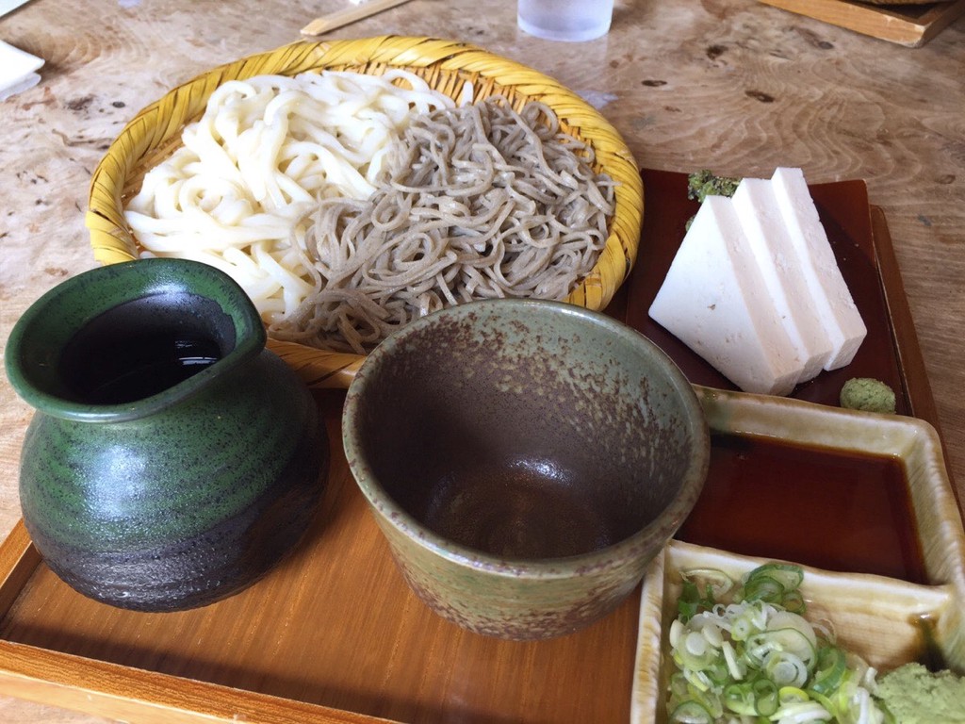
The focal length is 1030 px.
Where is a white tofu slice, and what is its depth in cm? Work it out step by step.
Location: (781, 273)
Edge pixels: (745, 178), (818, 371)
Size in the image = √((818 − 745)² + (371 − 178)²) = 206 px
Real size ≈ 7.8 cm
Distance from the camera = focal length × real size ÷ size in the image = 1030 × 7.8 ÷ 206 = 39.0 cm
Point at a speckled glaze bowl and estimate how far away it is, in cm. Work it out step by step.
Location: (525, 461)
Edge pixels: (346, 409), (690, 508)
Size in the image = √((690 − 346)² + (508 − 409)²) = 358 px
Real size ≈ 11.0 cm
Distance from the camera = focal length × real size ÷ size in the image = 1030 × 11.0 ÷ 358 = 31.6 cm
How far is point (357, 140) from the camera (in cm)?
47.4
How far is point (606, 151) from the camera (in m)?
0.452
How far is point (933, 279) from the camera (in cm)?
46.0
